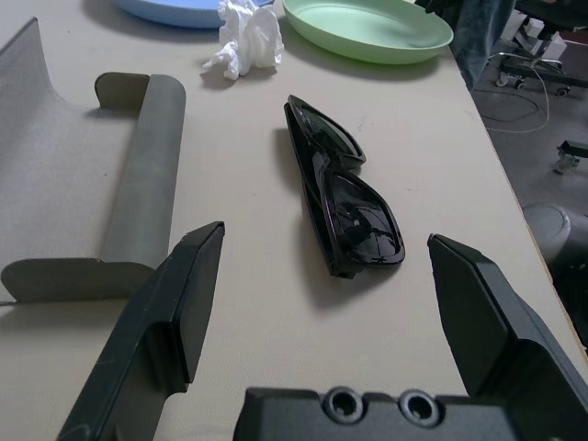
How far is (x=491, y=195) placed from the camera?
9.67 inches

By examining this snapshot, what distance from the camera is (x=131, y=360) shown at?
0.07 meters

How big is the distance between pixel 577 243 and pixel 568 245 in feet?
0.04

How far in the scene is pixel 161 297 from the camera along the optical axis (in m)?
0.08

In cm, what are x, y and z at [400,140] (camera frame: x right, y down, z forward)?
(8.2, -6.4, 27.9)

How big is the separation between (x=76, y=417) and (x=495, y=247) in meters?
0.22

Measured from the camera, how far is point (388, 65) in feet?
1.22

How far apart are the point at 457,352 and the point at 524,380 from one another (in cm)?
2.2

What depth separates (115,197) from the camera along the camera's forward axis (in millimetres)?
192

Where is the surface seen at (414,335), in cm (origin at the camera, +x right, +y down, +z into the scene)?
(5.5, 5.1, 16.4)

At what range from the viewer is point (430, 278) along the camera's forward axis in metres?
0.19

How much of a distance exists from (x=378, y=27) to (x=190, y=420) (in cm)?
46.6

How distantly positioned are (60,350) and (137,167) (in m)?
0.09

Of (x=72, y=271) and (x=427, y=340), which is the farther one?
(x=427, y=340)

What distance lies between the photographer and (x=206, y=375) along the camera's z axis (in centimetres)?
13.9

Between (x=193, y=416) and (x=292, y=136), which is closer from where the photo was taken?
(x=193, y=416)

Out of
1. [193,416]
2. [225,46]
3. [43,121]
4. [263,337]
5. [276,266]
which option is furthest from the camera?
[225,46]

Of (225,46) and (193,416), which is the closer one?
(193,416)

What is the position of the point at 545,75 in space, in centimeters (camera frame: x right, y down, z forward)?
(161.4, -94.8, 229.4)

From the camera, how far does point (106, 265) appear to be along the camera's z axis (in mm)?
137

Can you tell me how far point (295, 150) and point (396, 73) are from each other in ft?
0.65

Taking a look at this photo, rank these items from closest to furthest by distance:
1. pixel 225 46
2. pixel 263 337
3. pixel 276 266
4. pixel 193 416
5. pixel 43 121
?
pixel 193 416 < pixel 263 337 < pixel 276 266 < pixel 43 121 < pixel 225 46

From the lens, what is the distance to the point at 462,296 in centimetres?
10.0
